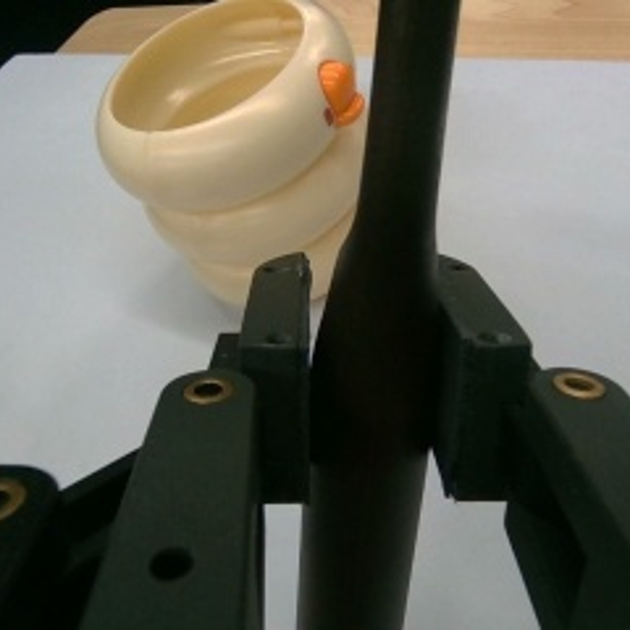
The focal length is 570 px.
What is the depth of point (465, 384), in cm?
8.0
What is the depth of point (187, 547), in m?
0.052
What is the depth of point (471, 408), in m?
0.080
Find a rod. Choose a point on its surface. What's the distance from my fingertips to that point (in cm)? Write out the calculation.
Where the fingertips would meet: pixel (364, 358), depth ≈ 11.2 cm
Rod: pixel (376, 355), depth ≈ 8.6 cm
Ahead = object depth - fingertip depth = 8.6 - 11.2 = -2.6 cm
Right of the fingertips ≈ 0.0 cm
Down from the fingertips ≈ -0.2 cm
Total distance = sqrt(ahead^2 + right^2 + down^2) = sqrt((-2.6)^2 + 0.0^2 + (-0.2)^2) = 2.6 cm
